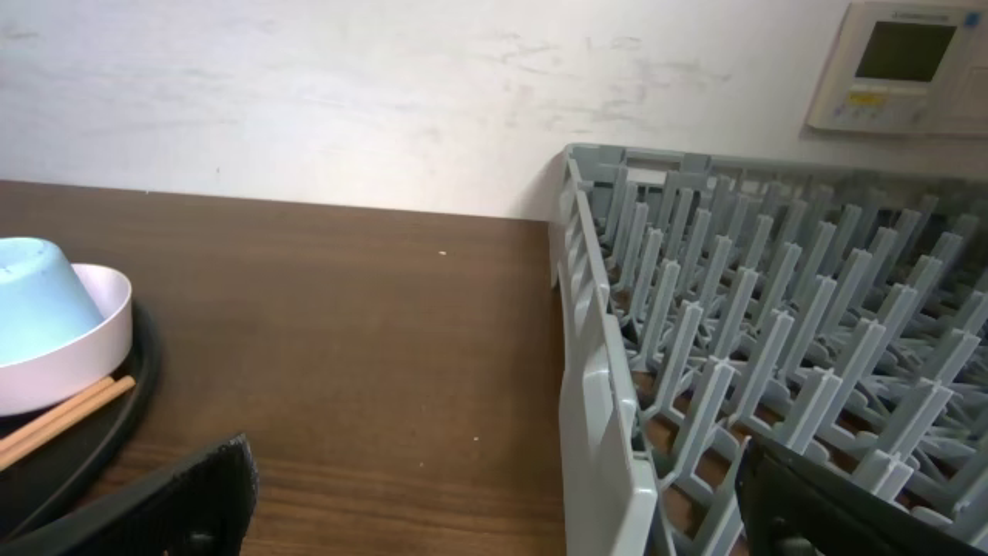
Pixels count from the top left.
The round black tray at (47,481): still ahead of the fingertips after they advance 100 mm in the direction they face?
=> Yep
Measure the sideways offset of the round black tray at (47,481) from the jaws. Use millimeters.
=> 243 mm left
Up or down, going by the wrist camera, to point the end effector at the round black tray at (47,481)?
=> Down
